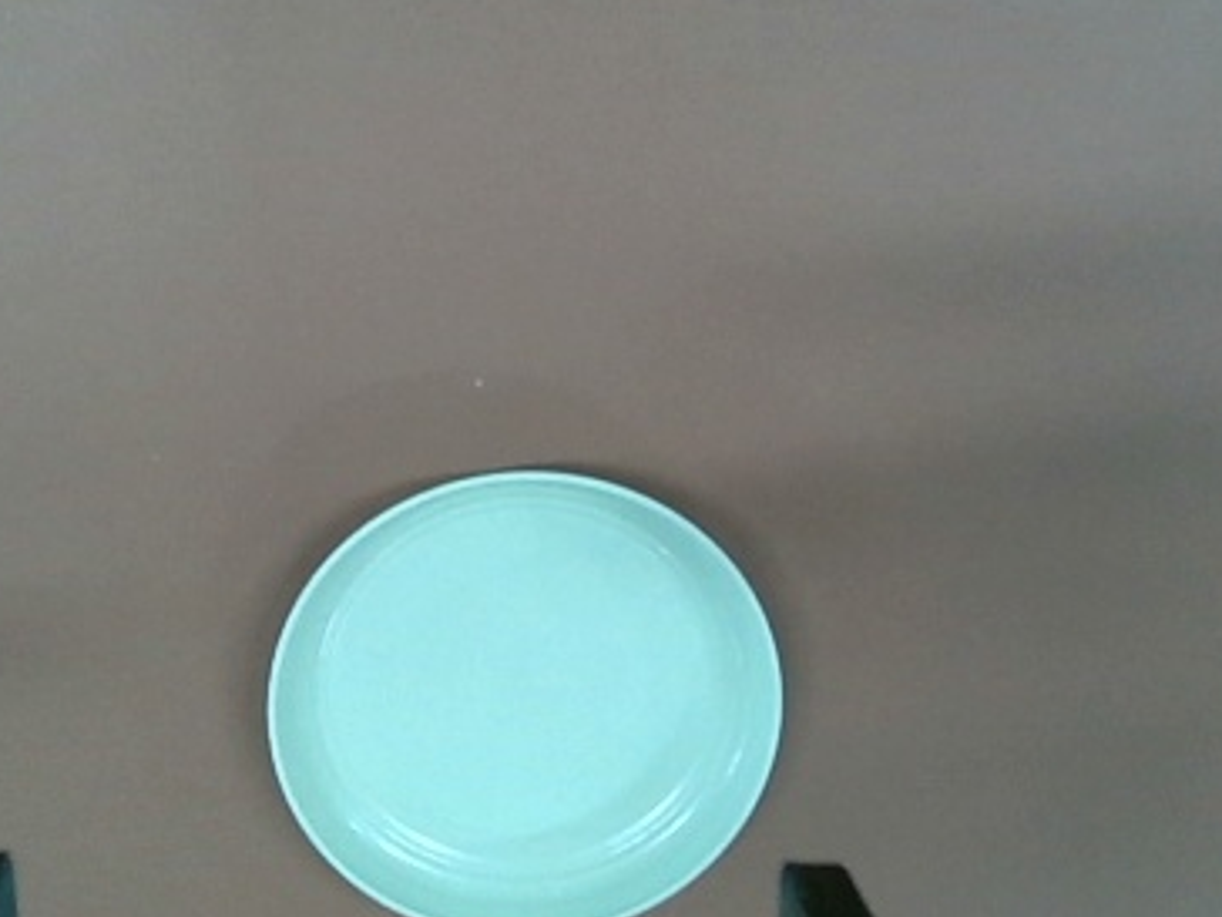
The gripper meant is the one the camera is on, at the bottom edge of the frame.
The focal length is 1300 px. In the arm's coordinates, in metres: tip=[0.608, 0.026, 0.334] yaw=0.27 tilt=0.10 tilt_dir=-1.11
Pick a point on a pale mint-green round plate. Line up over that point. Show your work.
Pale mint-green round plate: at (528, 690)
Where the gripper would land: (440, 386)
Error right in the picture ≈ 0.033 m
Error up in the picture ≈ -0.123 m
Picture right, in the arm's axes = (cos(yaw), sin(yaw)) = (cos(0.27), sin(0.27)) = (0.964, 0.267)
Picture up, in the arm's axes = (-sin(yaw), cos(yaw)) = (-0.267, 0.964)
Move = error right · picture right + error up · picture up = 0.033 · (0.964, 0.267) + (-0.123) · (-0.267, 0.964) = (0.065, -0.110) m
Target = tip + move = (0.608, 0.026) + (0.065, -0.110) = (0.673, -0.084) m
Length of the move = √(0.065² + (-0.110)²) = 0.128 m
Lined up before the move (within 0.02 m)? 0.128 ≥ 0.02, so no
